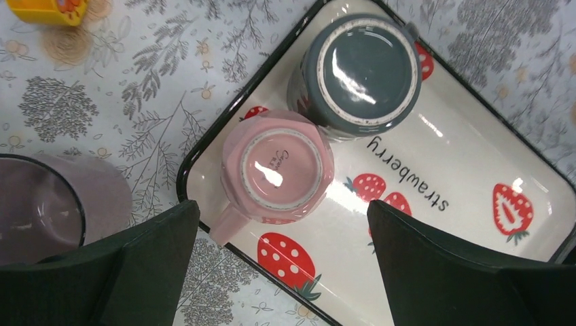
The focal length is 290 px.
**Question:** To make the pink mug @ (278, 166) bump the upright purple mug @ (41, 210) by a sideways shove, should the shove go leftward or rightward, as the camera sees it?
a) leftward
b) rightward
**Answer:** a

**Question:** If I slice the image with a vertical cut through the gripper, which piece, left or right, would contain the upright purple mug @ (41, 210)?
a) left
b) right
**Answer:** a

